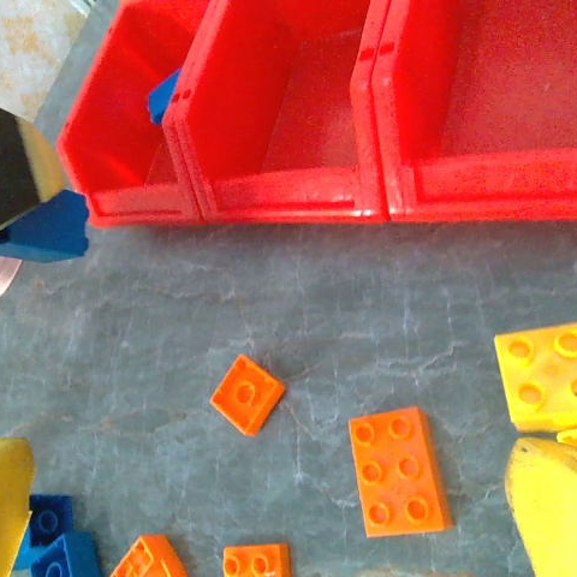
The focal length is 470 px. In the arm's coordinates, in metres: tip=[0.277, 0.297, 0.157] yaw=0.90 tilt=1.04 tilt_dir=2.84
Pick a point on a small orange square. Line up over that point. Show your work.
Small orange square: pixel (247, 396)
Going straight down, the gripper lands at: (432, 493)
Offset right in the image: about -0.094 m
Offset up in the image: about 0.053 m
Image right, in the arm's axes = (cos(yaw), sin(yaw)) = (cos(0.90), sin(0.90)) = (0.622, 0.783)
Image up, in the arm's axes = (-sin(yaw), cos(yaw)) = (-0.783, 0.622)
Move = offset right * image right + offset up * image up = -0.094 * (0.622, 0.783) + 0.053 * (-0.783, 0.622) = (-0.100, -0.041) m
New position = tip + move = (0.277, 0.297) + (-0.100, -0.041) = (0.177, 0.256) m
Length of the move = sqrt((-0.100)^2 + (-0.041)^2) = 0.108 m
Lined up to begin with (within 0.02 m)? 0.108 >= 0.02, so no
